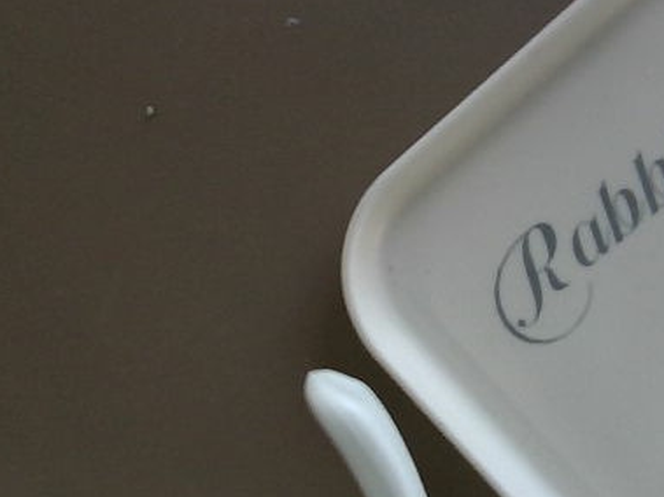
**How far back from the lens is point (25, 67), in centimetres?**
The camera sees point (25, 67) at a depth of 21.3 centimetres.

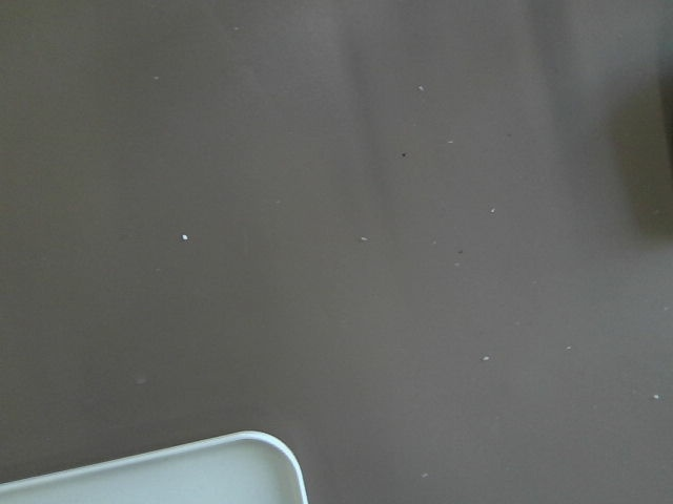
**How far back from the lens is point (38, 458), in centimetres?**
The camera sees point (38, 458) at a depth of 30.8 centimetres.

